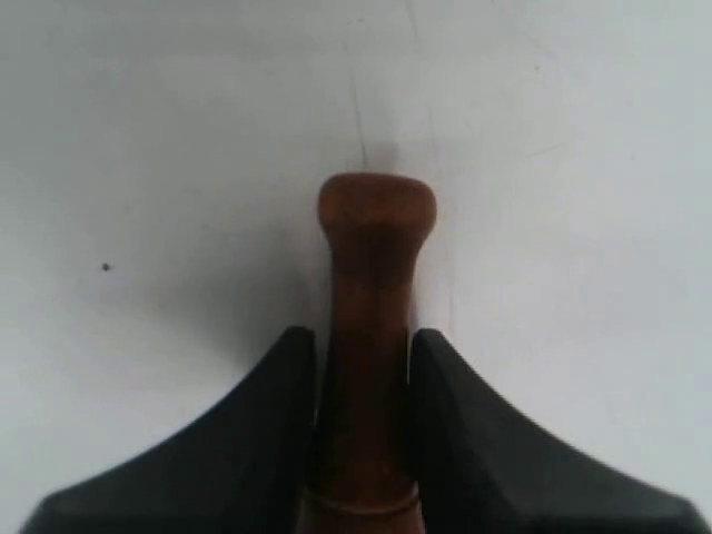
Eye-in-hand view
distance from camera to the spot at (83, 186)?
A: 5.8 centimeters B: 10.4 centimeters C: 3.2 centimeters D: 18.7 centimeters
B
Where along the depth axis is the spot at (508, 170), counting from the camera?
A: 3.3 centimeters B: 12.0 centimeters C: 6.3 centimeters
B
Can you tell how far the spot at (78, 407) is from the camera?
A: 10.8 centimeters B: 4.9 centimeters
A
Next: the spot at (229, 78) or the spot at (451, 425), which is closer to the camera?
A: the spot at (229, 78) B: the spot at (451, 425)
B
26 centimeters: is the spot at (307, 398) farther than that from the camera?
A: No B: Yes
A
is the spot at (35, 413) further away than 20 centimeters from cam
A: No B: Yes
A
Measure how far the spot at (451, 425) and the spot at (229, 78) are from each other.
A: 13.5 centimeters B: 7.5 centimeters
B
